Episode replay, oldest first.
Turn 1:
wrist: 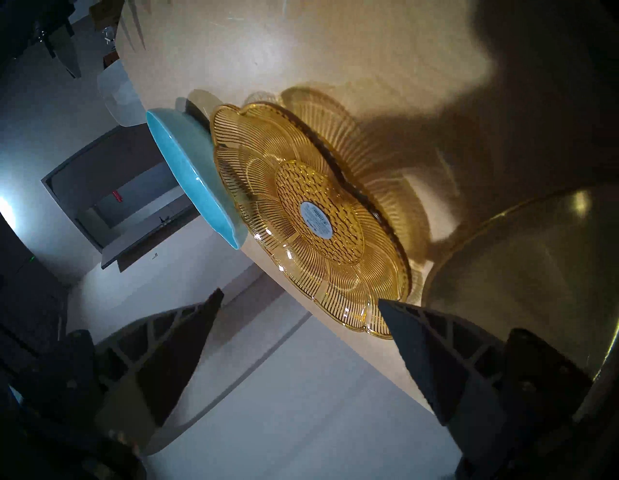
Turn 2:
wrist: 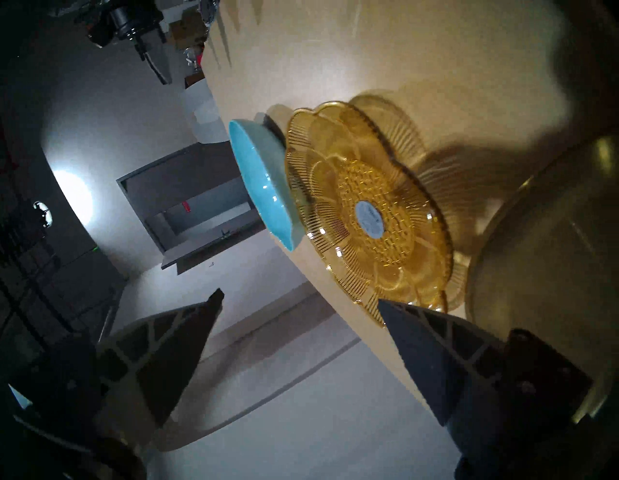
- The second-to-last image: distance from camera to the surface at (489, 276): 0.101 m
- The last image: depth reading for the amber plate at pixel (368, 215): 0.222 m
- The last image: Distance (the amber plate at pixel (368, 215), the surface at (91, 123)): 4.310 m
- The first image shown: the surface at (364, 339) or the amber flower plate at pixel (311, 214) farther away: The surface at (364, 339)
